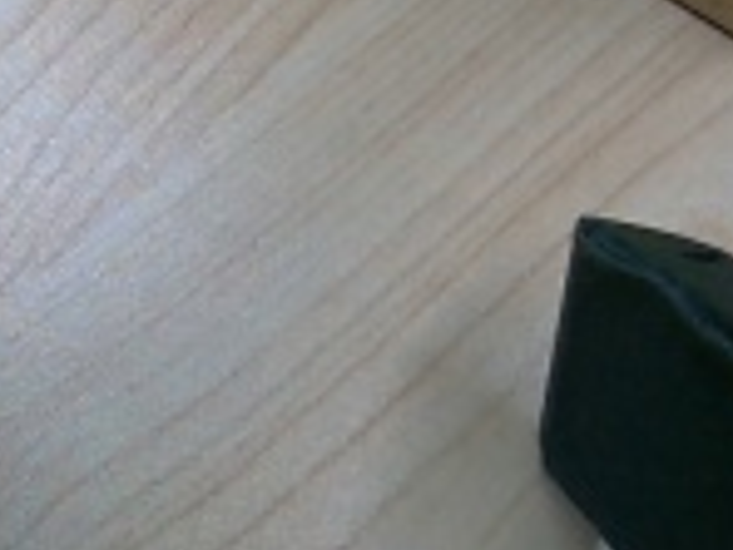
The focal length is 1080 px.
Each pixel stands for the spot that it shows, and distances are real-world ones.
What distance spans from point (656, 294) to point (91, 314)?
52 mm

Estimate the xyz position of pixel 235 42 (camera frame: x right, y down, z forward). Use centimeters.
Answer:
(-1.5, -2.7, 12.4)

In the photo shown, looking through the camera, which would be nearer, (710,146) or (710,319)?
(710,319)

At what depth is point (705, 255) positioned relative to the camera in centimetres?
8.9

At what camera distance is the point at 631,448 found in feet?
0.28

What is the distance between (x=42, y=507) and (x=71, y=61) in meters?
0.05

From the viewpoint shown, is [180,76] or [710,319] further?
[180,76]

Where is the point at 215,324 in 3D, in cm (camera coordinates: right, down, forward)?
(-1.5, 0.5, 10.7)

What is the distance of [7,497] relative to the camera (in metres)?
0.09

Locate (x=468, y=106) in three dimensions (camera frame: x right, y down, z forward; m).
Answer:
(0.010, -0.019, 0.126)

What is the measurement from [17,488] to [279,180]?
0.04m

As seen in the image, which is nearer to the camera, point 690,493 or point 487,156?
point 690,493

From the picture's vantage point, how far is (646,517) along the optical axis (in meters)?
0.08

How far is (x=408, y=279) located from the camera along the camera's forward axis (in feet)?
0.37

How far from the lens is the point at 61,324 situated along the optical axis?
0.10 metres

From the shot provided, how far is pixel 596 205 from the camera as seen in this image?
123 millimetres

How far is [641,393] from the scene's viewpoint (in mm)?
84

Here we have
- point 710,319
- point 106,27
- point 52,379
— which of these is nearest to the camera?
point 710,319

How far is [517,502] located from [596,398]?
0.066 ft

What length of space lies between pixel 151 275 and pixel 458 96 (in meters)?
0.04

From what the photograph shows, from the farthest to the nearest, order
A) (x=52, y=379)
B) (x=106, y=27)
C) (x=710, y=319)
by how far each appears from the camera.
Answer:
(x=106, y=27) → (x=52, y=379) → (x=710, y=319)

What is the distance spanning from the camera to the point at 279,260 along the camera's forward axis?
0.367 ft
